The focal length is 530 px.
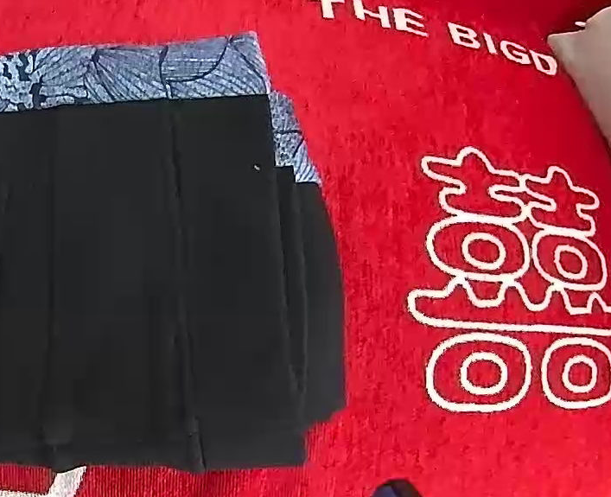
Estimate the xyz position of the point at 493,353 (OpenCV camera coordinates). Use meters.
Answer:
(0.118, 0.058, 0.308)

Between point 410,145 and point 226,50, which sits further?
point 410,145

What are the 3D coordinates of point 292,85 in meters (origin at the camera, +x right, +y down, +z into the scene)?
(-0.004, -0.107, 0.341)

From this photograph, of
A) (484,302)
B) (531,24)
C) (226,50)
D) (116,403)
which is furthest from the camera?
(531,24)

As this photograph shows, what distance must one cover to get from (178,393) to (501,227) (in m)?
0.24

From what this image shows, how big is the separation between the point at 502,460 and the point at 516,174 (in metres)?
0.19

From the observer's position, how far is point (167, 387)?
7.45 inches

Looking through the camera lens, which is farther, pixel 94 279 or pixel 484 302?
pixel 484 302

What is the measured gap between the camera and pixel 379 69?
14.34 inches

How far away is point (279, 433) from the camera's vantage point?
0.632ft

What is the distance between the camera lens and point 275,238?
22.4 cm

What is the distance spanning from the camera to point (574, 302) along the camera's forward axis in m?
0.34

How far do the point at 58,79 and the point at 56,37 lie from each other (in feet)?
0.43

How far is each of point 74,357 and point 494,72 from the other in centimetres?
37.6

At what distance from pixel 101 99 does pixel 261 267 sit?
4.15 inches

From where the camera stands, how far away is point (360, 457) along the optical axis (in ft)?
0.88

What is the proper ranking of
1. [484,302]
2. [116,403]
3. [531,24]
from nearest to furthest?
[116,403] < [484,302] < [531,24]

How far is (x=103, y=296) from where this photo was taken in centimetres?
20.0

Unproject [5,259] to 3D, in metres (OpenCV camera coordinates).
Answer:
(-0.124, 0.002, 0.197)

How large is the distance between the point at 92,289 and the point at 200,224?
5.2 centimetres

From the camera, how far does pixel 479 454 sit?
28.9 centimetres

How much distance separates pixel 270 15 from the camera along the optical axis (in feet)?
1.19
